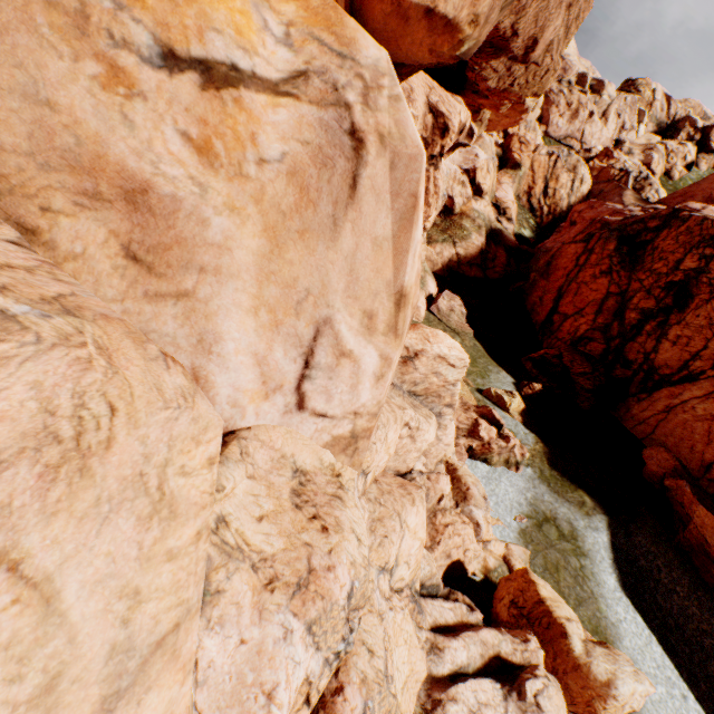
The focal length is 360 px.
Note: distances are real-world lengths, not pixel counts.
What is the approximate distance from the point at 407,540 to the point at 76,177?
6.32m

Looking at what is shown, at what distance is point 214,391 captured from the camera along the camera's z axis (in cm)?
392

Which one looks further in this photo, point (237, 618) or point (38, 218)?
point (38, 218)

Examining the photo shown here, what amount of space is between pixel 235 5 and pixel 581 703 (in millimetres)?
13669

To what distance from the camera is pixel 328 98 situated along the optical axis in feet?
12.8

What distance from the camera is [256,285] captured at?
391cm

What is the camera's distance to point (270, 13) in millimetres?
3873

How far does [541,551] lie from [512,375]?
1140 cm

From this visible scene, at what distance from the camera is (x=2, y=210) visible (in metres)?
3.65

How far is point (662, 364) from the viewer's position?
21.1 metres

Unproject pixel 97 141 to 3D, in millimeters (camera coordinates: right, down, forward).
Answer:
(-2590, -2155, 3564)

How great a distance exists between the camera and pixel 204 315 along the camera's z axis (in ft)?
12.5

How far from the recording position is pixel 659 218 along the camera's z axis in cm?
2309

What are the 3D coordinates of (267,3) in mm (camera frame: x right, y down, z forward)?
(-970, -3813, 3855)

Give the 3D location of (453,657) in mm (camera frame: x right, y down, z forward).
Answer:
(1461, 4553, 5406)

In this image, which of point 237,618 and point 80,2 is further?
point 80,2

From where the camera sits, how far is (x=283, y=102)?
3877 mm

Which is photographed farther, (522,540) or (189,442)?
(522,540)

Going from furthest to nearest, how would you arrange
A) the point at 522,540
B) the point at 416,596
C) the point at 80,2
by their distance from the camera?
1. the point at 522,540
2. the point at 416,596
3. the point at 80,2

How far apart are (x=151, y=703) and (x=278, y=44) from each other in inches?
222

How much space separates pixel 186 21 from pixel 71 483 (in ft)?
14.1

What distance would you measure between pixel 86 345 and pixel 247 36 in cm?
356

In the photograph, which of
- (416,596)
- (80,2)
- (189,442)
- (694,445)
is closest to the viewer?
(189,442)
